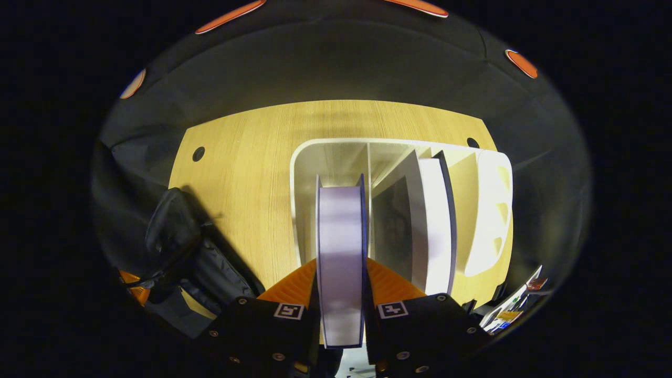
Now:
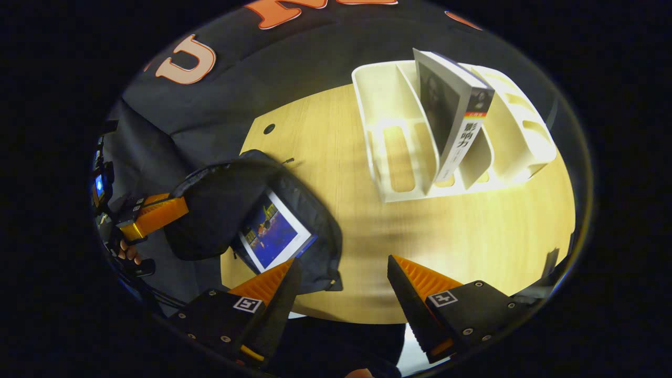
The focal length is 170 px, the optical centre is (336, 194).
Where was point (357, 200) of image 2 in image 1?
[287, 267]
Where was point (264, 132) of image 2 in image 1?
[194, 157]
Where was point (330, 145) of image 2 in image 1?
[259, 199]
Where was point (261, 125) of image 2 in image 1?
[191, 144]
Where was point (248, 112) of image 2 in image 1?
[178, 125]
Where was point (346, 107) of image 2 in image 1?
[286, 143]
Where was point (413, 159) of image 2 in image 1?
hidden
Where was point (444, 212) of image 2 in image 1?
hidden
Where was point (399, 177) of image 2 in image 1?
hidden
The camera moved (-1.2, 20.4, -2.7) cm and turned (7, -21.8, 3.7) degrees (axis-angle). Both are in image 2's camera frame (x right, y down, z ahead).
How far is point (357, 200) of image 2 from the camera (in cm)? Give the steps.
Same point in image 1: (287, 267)
Lens distortion: too large to triangulate
Depth: about 33.7 cm
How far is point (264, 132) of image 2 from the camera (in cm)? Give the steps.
Same point in image 1: (194, 157)
Lens distortion: too large to triangulate
Depth: about 55.9 cm
